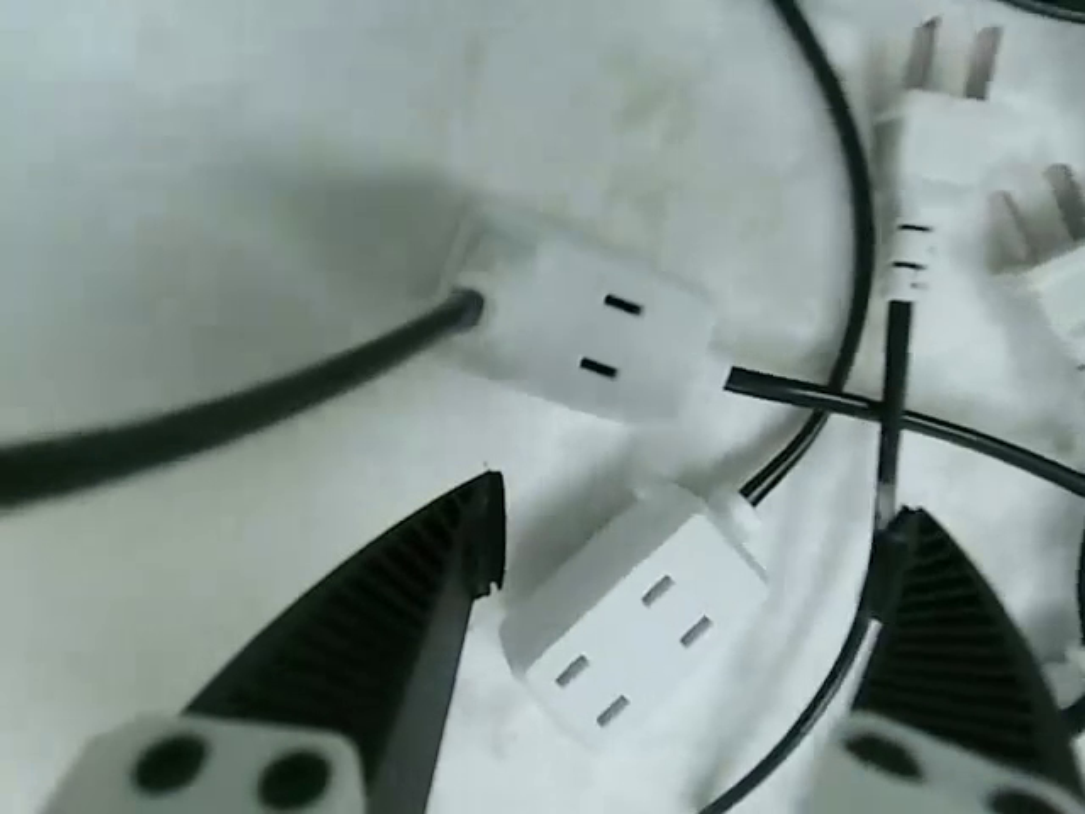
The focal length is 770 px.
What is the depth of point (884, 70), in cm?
15.2
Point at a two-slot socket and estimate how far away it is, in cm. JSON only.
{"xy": [612, 301], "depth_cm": 14.6}
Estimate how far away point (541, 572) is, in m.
0.161
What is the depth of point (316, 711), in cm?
8.2
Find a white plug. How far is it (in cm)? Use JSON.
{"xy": [665, 589], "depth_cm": 14.4}
